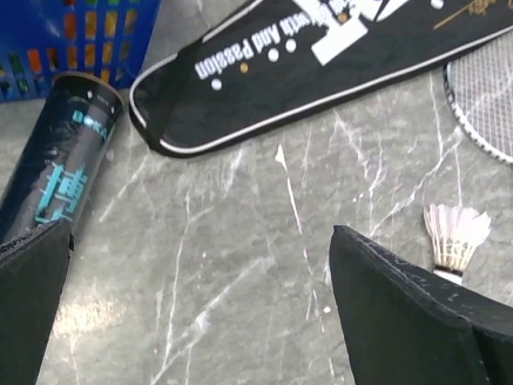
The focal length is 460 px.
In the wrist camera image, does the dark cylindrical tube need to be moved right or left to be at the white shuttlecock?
Right
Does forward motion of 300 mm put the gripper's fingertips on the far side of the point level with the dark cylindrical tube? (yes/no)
Yes
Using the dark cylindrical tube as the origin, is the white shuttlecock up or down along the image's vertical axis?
Down
